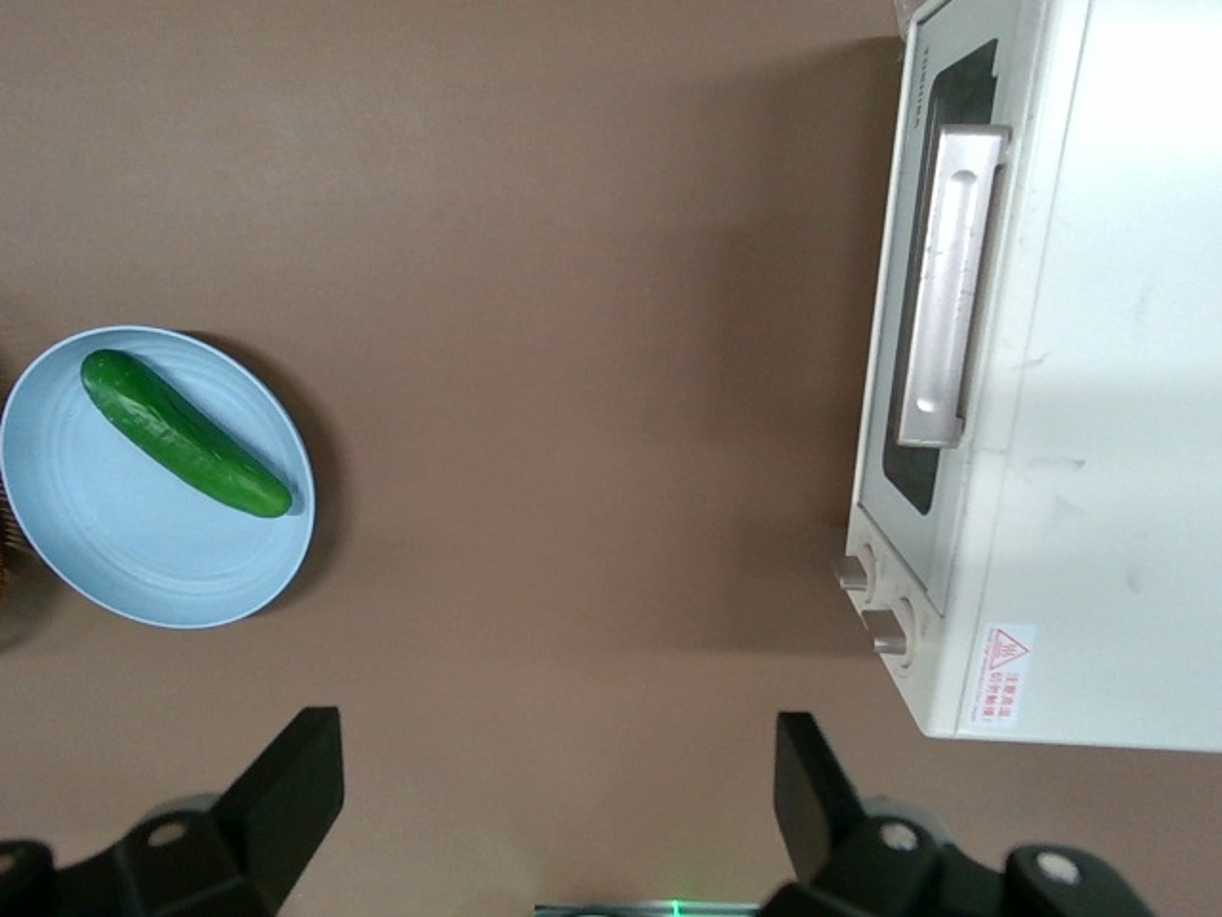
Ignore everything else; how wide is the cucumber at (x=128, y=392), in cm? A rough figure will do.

4 centimeters

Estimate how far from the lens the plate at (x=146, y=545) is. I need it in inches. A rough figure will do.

22 inches

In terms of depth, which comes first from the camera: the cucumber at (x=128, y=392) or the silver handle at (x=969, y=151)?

the silver handle

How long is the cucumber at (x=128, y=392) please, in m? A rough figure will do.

0.16 meters

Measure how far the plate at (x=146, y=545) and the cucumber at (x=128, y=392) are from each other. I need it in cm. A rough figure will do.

13 centimeters

